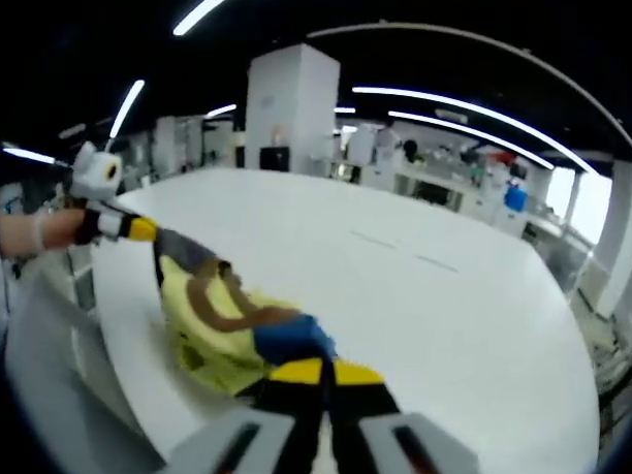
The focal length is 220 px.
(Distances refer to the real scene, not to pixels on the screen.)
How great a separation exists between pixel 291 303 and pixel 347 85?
5620 millimetres

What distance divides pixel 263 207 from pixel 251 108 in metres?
2.950

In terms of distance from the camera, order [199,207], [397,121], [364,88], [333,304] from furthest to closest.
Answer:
[397,121] → [364,88] → [199,207] → [333,304]

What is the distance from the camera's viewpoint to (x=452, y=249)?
527 millimetres

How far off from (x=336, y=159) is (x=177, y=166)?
4.904 metres

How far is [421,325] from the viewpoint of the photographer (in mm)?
279

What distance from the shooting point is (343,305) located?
0.318m

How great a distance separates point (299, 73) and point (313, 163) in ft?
4.576

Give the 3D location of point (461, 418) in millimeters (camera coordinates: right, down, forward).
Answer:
(164, 200, 134)

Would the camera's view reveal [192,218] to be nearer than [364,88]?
Yes

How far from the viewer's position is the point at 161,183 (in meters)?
1.301

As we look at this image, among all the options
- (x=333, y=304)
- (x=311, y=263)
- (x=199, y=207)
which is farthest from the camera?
(x=199, y=207)

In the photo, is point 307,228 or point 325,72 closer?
point 307,228

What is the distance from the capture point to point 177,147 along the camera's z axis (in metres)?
4.858

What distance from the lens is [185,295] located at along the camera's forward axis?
0.578ft

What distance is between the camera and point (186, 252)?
222mm

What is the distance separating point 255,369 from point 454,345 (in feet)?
0.890

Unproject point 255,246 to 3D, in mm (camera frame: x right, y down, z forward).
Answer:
(-136, 20, 474)

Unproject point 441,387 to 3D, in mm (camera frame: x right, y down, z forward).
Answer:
(151, 178, 180)

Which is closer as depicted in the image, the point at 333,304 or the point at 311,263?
the point at 333,304

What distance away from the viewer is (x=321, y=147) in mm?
2725

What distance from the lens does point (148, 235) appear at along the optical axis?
0.715ft

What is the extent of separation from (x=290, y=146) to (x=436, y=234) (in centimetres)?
255.1
